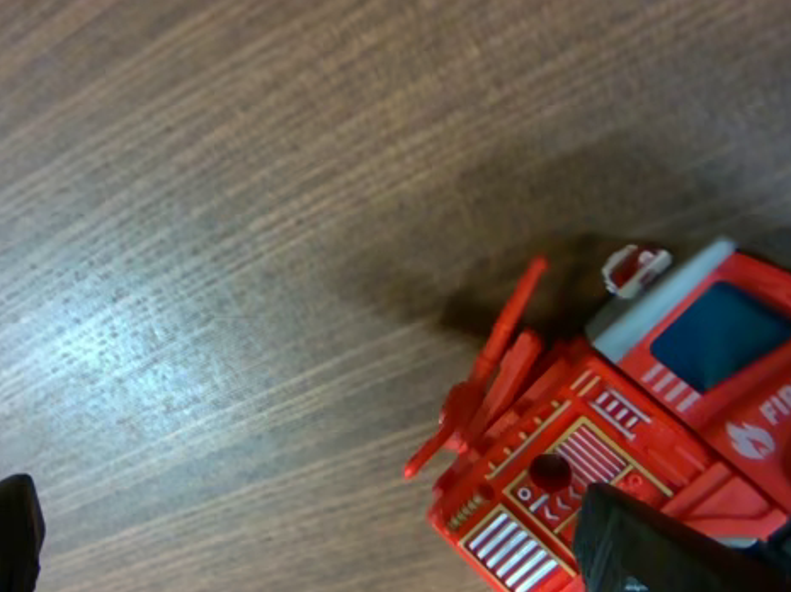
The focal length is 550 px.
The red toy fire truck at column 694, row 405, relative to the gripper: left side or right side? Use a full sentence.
To center on the red toy fire truck at column 694, row 405, the arm must translate right.
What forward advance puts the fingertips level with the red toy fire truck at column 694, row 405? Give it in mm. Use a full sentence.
To be level with the red toy fire truck at column 694, row 405, the gripper must still advance 18 millimeters.
